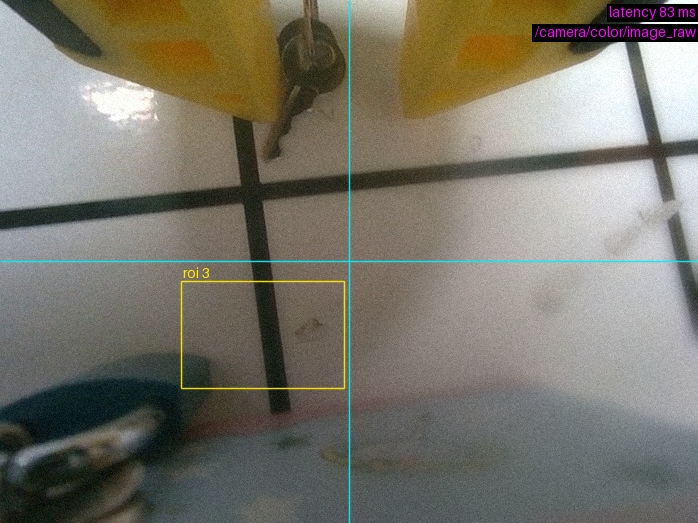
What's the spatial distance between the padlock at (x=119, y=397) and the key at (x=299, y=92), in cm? 7
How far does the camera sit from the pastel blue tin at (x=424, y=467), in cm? 5
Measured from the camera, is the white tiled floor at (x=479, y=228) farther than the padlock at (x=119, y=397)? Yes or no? Yes
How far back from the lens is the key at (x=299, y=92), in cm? 9
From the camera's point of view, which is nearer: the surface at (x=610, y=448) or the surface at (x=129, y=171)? surface at (x=610, y=448)
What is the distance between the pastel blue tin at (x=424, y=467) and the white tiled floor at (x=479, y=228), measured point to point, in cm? 6
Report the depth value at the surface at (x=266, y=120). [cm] 9
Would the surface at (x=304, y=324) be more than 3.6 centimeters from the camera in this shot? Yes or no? Yes
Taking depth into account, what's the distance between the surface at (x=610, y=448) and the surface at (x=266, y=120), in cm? 8
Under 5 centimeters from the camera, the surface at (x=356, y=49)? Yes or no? No
